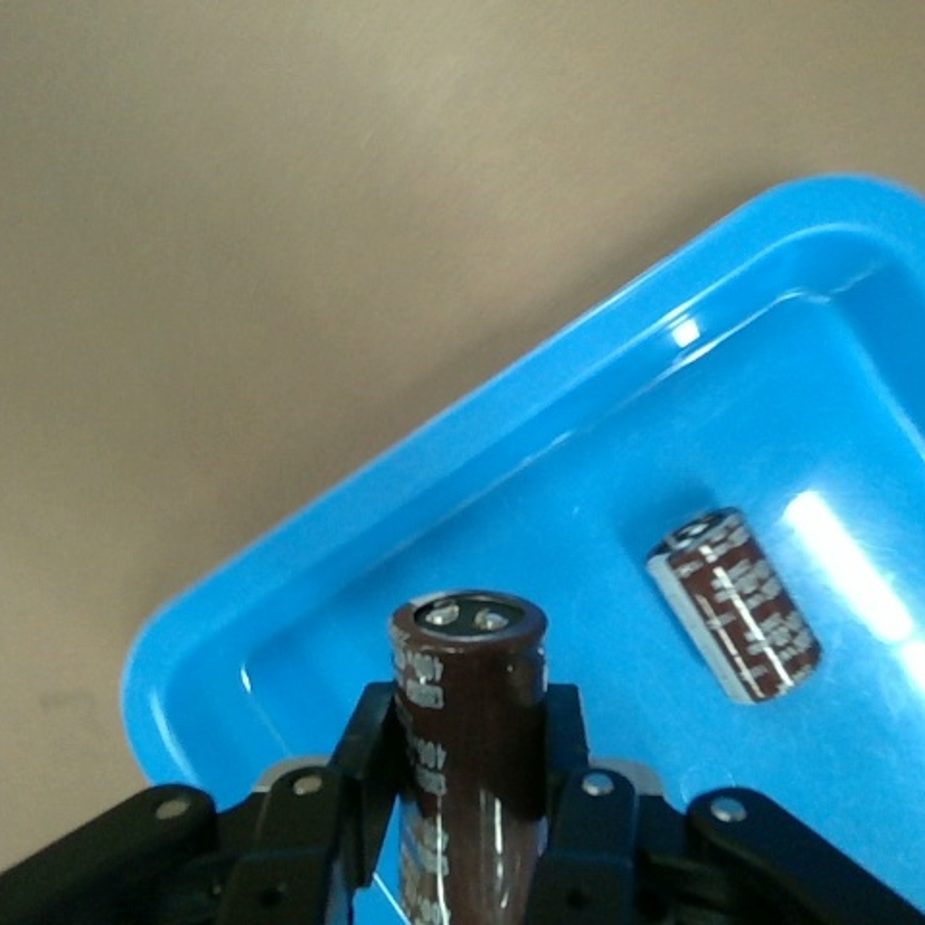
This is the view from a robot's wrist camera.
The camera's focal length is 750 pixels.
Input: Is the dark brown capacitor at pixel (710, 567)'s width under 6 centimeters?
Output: Yes
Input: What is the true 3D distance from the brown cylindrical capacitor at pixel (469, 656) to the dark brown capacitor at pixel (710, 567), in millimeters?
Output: 84 millimeters
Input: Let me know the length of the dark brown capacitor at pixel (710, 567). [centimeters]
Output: 5.1 centimeters
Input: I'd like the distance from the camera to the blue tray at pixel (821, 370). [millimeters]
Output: 213 millimeters
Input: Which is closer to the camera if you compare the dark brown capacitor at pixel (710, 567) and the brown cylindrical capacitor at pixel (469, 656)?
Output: The brown cylindrical capacitor
